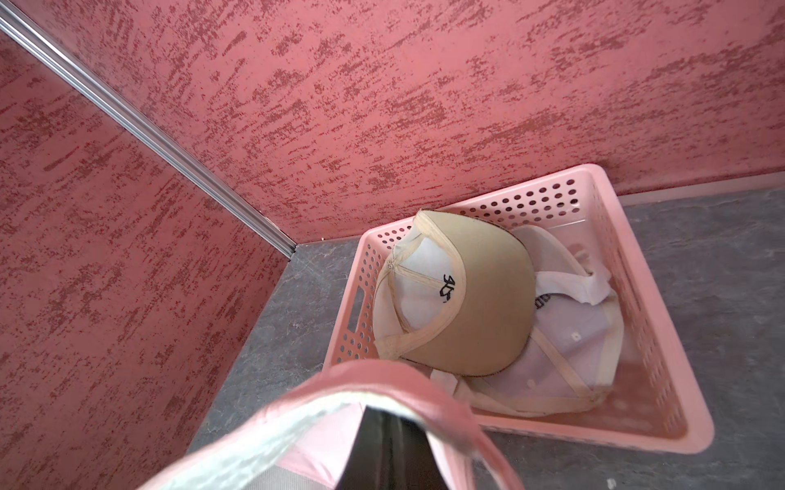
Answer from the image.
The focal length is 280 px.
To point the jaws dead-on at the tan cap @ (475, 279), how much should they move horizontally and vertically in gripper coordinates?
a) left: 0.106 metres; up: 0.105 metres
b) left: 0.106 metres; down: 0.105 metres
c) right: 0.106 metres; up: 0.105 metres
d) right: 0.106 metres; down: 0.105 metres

d)

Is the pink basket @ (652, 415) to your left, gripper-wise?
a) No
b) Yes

a)

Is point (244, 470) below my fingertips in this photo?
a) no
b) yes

b)

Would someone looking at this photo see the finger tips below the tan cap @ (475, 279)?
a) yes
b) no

a)

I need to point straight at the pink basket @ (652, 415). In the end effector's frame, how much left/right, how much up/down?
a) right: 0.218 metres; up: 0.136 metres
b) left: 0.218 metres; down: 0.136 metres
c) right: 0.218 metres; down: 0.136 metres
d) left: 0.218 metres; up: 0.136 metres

c)

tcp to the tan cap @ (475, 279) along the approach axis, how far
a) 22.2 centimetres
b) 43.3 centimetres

a)

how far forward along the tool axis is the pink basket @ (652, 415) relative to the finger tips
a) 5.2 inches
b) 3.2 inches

b)

